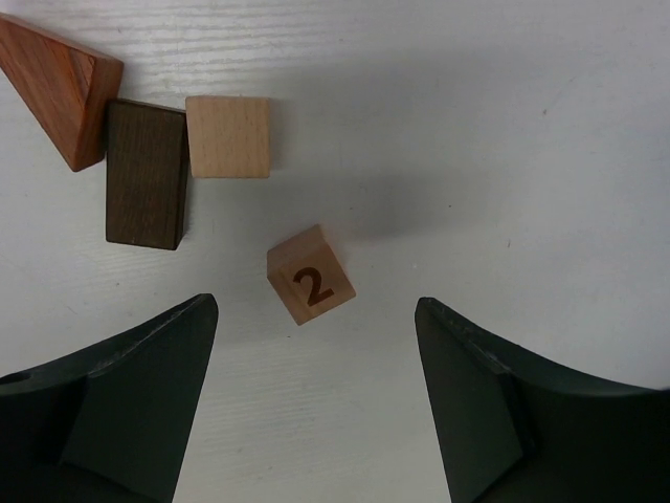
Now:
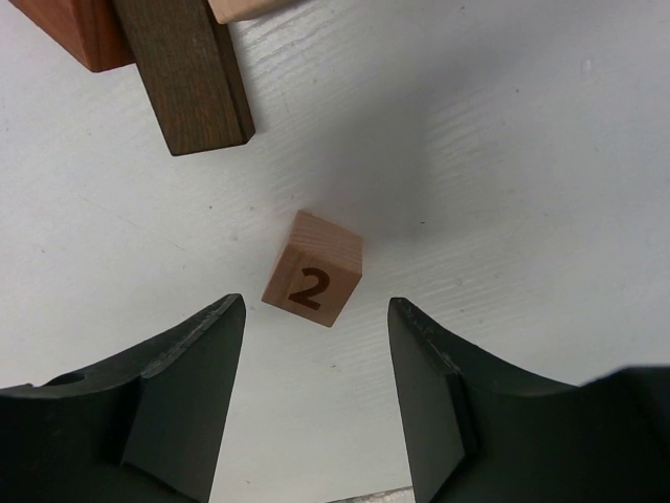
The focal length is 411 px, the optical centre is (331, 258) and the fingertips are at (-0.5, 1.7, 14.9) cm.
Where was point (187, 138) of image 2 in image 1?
[127, 233]
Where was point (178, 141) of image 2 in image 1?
[117, 233]
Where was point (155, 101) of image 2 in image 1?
[111, 198]
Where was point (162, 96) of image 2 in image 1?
[119, 198]
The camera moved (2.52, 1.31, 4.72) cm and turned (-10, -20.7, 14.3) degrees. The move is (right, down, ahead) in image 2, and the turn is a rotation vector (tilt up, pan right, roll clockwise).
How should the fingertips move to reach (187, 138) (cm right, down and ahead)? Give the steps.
Match in image 1: (127, 233)
Lens distortion: small
Without the rotation = (127, 233) rotated by (10, 20.7, -14.3) degrees = (279, 196)
Parallax in x = 279 − 187 = 92 px
Pixels from centre = 279 − 331 = -52 px
Depth = (focal length × move right − pixels from centre × move ahead) ÷ parallax = (411 × 2.52 − (-52) × 4.72) ÷ 92 = (1035.72 − (-245.44)) ÷ 92 = 1281.16 ÷ 92 = 13.9 cm
Right of the camera = (x − centre x) × depth ÷ focal length = (187 − 331) × 13.9 ÷ 411 = -4.9 cm
Down from the camera = (y − centre y) × depth ÷ focal length = (138 − 258) × 13.9 ÷ 411 = -4.1 cm
From the fingertips = (right, down, depth) − fingertips = (-4.9, -4.1, 13.9) − (-0.5, 1.7, 14.9) = (-4.4, -5.8, -1.0) cm
Between the fingers? no
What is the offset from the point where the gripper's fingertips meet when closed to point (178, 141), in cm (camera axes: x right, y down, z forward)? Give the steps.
Match in image 1: (117, 233)
Lens distortion: small
Without the rotation = (117, 233) rotated by (10, 20.7, -14.3) degrees = (271, 198)
Parallax in x = 271 − 178 = 93 px
Pixels from centre = 271 − 331 = -60 px
Depth = (focal length × move right − pixels from centre × move ahead) ÷ parallax = (411 × 2.52 − (-60) × 4.72) ÷ 93 = (1035.72 − (-283.2)) ÷ 93 = 1318.92 ÷ 93 = 14.2 cm
Right of the camera = (x − centre x) × depth ÷ focal length = (178 − 331) × 14.2 ÷ 411 = -5.3 cm
Down from the camera = (y − centre y) × depth ÷ focal length = (141 − 258) × 14.2 ÷ 411 = -4.0 cm
From the fingertips = (right, down, depth) − fingertips = (-5.3, -4.0, 14.2) − (-0.5, 1.7, 14.9) = (-4.8, -5.7, -0.7) cm
Between the fingers? no
